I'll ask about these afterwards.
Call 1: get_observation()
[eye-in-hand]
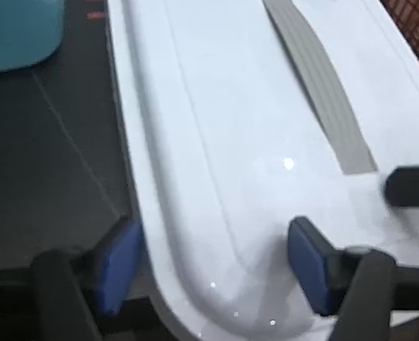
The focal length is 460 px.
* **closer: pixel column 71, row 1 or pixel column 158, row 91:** pixel column 158, row 91
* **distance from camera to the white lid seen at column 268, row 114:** 19.7cm
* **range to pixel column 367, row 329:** 7.2cm
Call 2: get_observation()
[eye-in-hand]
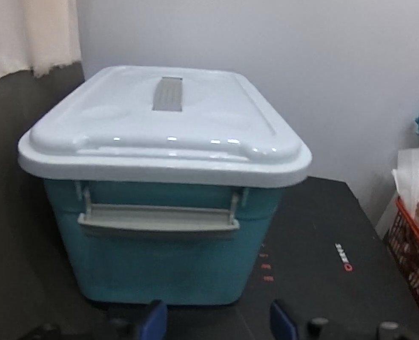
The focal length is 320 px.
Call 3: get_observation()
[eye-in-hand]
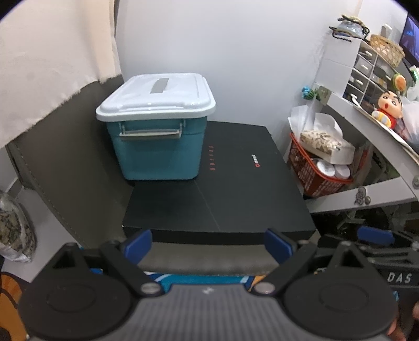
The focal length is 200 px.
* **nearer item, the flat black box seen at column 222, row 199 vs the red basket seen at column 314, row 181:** the flat black box
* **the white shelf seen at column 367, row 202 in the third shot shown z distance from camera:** 28.0cm
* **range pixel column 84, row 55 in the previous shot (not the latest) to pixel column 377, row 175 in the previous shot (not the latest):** 55.0cm
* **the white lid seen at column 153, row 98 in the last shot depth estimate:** 28.0cm
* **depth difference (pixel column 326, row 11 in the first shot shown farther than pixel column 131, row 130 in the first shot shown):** 5.8cm
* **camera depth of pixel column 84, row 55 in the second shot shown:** 44.7cm
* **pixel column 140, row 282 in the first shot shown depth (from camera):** 16.2cm
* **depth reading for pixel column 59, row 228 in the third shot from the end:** 16.8cm
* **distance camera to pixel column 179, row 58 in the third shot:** 46.9cm
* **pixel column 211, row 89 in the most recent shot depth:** 53.7cm
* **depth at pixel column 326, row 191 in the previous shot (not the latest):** 50.5cm
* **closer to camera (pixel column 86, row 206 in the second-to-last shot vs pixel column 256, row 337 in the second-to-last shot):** pixel column 86, row 206 in the second-to-last shot
